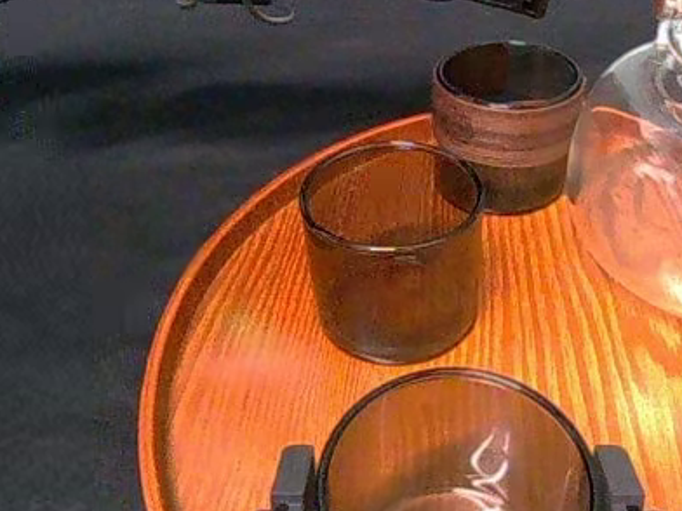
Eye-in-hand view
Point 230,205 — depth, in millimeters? 361 millimeters
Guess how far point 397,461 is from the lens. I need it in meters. 0.193 meters
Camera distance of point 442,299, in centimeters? 25.0 centimeters
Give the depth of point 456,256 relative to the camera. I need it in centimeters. 24.0 centimeters
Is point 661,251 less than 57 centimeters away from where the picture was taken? yes
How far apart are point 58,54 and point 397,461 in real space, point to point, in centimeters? 44.9 centimeters
